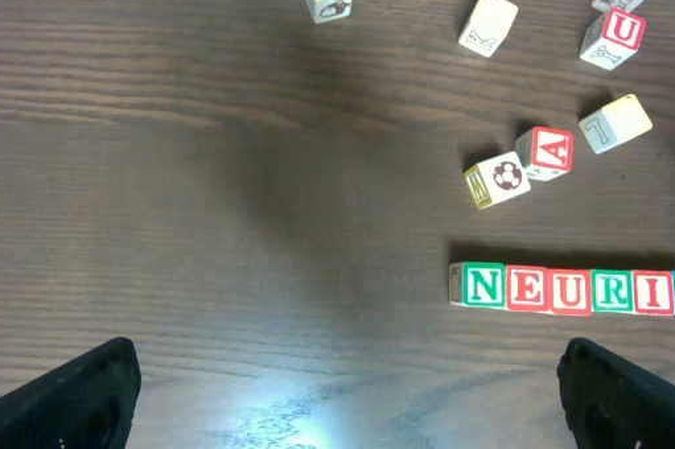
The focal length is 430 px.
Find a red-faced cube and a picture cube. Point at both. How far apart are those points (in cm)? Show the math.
Red-faced cube: pixel (546, 144), depth ~ 30.5 cm
Picture cube: pixel (616, 32), depth ~ 32.4 cm
Difference in the image plane ~ 10.9 cm
Depth difference = 32.4 - 30.5 = 1.9 cm
Distance = sqrt(difference in the image plane**2 + depth difference**2) = sqrt(10.9**2 + 1.9**2) = 11.1 cm
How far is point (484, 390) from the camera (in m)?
0.303
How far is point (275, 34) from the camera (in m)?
0.337
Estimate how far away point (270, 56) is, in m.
0.334
